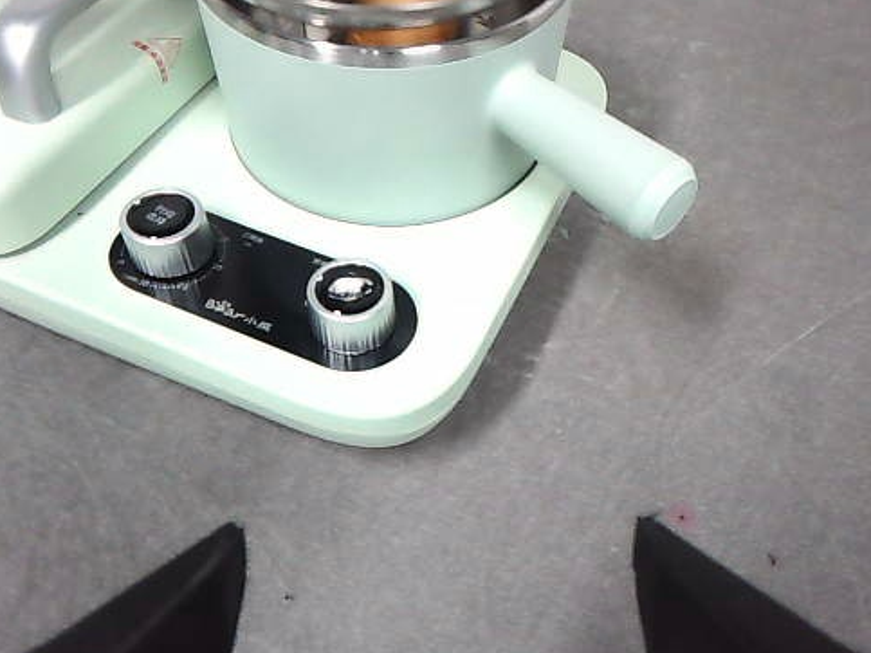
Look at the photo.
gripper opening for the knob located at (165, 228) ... 3 centimeters
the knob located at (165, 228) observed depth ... 32 centimeters
